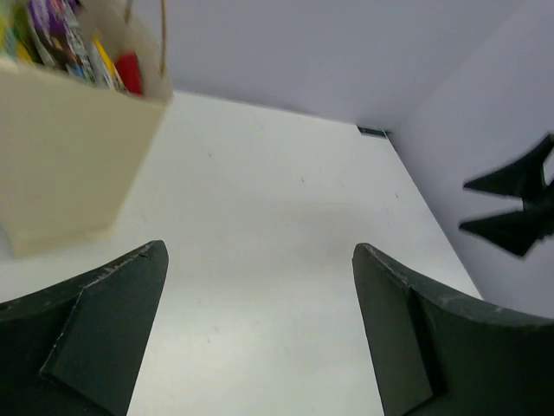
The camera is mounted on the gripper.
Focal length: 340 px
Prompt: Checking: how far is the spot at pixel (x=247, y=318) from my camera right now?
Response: About 504 mm

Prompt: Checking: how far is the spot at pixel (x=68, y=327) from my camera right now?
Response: About 80 mm

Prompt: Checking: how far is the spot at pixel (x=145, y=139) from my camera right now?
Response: About 327 mm

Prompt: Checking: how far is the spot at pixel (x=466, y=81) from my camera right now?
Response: About 884 mm

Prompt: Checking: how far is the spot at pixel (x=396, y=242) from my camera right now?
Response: About 753 mm

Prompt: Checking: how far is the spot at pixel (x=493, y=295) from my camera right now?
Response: About 797 mm

